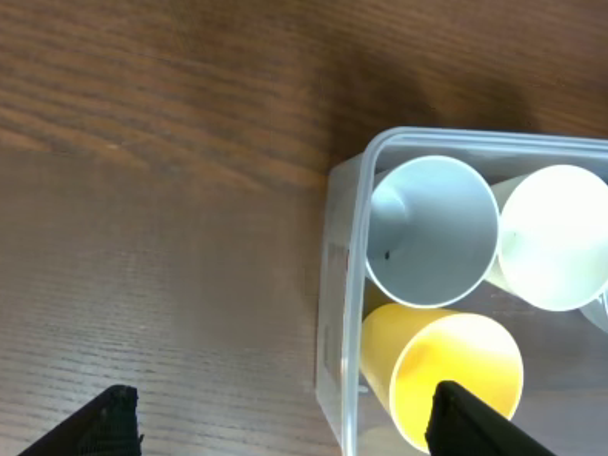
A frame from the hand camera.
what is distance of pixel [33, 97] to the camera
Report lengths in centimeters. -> Around 29 cm.
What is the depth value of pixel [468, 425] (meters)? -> 0.08 m or so.
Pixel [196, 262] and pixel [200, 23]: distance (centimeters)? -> Estimated: 15 cm.
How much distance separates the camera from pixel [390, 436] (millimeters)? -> That's 313 mm.
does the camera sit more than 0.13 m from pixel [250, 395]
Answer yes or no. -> yes
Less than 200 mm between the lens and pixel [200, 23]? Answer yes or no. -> no
